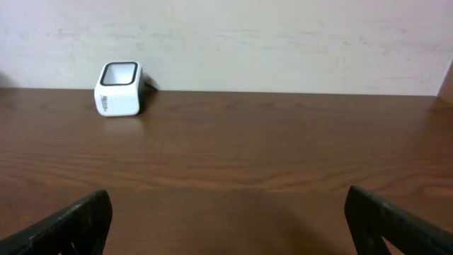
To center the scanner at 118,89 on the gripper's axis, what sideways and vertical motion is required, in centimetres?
left by 21.6cm, down by 5.2cm
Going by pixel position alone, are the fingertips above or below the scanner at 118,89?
below
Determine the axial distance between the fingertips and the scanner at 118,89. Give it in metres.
approx. 0.377m
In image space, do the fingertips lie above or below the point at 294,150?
below
